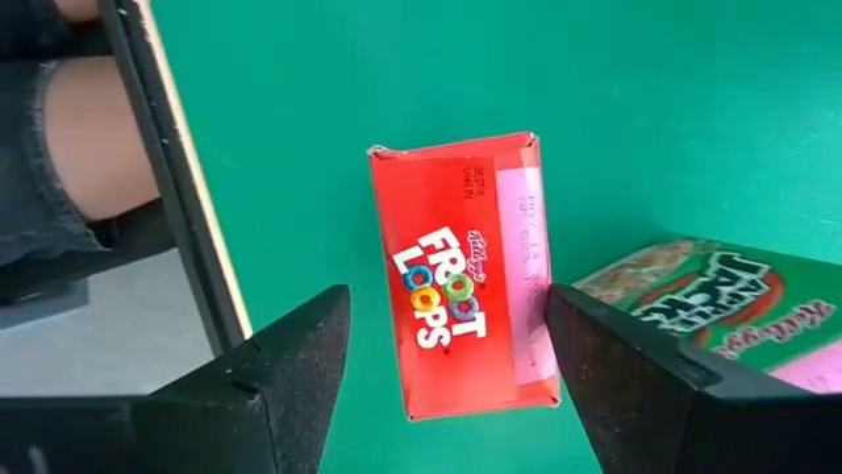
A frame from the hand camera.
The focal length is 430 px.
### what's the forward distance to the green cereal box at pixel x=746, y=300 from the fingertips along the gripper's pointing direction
Around 2.7cm forward.

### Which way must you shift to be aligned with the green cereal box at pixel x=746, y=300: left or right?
Easy: right.

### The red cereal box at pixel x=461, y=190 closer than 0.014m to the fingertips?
Nope.

